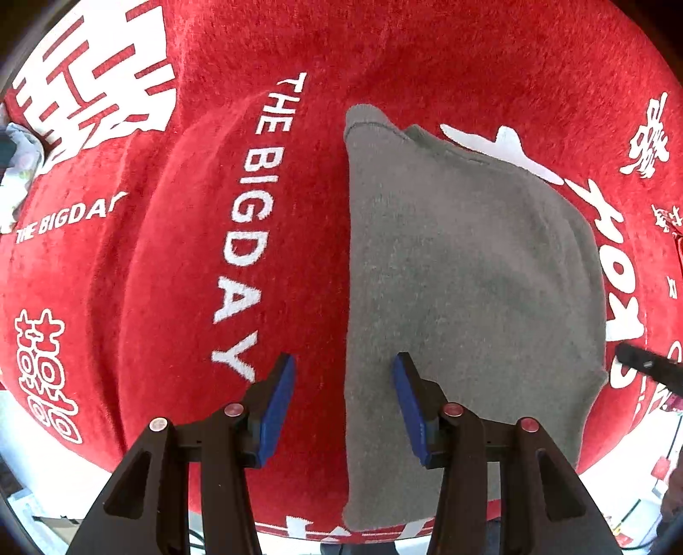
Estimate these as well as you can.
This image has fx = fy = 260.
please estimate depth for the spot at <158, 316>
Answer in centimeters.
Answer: It's about 18.3 cm away.
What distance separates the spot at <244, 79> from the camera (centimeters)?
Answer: Roughly 21.2 cm.
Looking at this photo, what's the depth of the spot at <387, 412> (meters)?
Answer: I'd say 0.140 m.
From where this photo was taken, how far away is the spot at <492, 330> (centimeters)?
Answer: Maybe 14.6 cm.
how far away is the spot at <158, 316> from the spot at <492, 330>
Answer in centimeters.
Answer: I'd say 25.6 cm.
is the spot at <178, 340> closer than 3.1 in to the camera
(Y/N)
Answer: N
